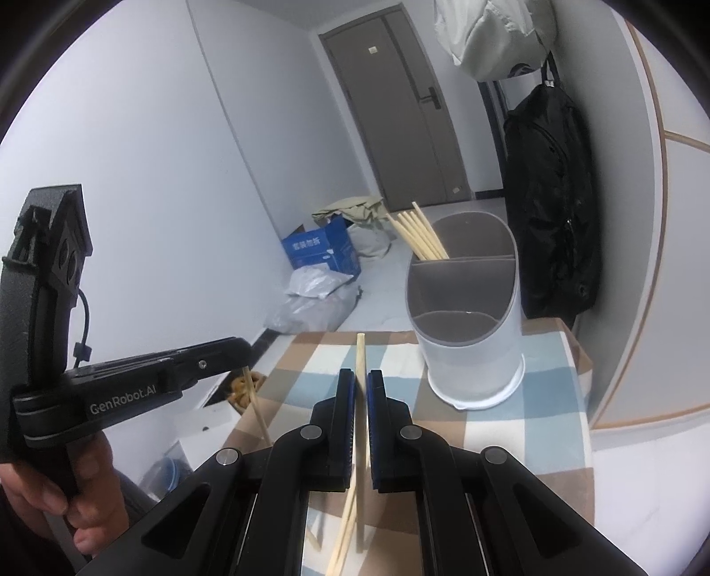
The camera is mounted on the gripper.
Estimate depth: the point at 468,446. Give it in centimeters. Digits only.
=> 22.4
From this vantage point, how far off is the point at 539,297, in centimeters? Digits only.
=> 43.4
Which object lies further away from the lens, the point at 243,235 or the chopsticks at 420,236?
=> point at 243,235
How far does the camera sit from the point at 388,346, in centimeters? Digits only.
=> 39.1
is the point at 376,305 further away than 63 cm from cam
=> Yes
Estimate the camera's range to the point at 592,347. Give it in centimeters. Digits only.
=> 40.7
